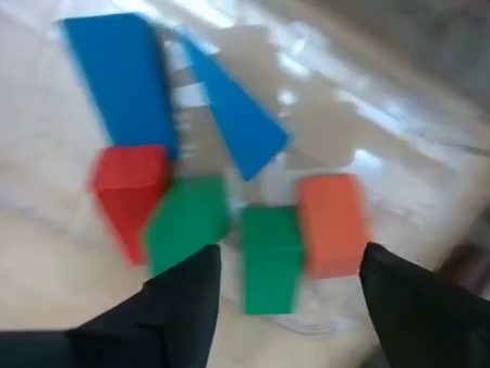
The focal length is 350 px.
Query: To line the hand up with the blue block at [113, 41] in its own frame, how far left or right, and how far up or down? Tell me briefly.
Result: Shift 67 mm left and 65 mm up.
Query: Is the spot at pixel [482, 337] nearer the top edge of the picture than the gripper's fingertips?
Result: No.
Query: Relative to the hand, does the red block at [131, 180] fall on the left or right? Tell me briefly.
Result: Left, no doubt.
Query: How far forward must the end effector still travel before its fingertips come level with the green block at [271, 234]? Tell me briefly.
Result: Roughly 56 mm.
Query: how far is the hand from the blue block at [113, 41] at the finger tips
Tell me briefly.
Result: Around 106 mm, I'd say.
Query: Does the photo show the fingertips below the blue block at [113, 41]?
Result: Yes.
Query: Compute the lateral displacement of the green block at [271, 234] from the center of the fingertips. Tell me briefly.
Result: Probably 6 mm left.
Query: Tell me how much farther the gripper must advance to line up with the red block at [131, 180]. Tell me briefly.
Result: Around 49 mm to go.
